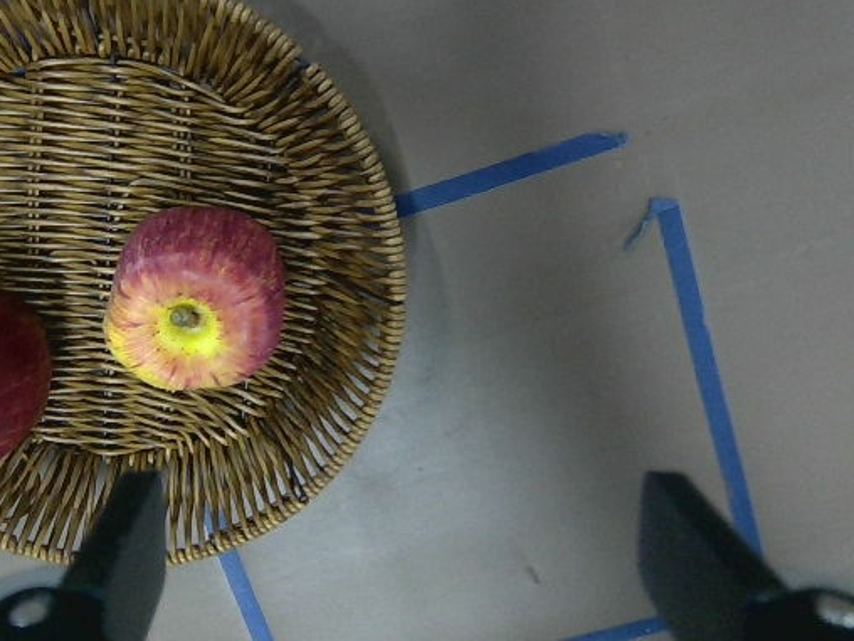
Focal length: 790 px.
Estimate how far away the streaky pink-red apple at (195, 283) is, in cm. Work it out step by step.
True span ~ 6.6 cm
Edge pixels: (195, 207), (195, 387)
Span in the image = 387 - 207 = 180 px
Distance from the camera = focal length * true span / span in the image = 790 * 6.6 / 180 = 29.0 cm
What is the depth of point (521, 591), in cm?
38.3
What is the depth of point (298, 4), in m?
0.318
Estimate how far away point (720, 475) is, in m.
0.364
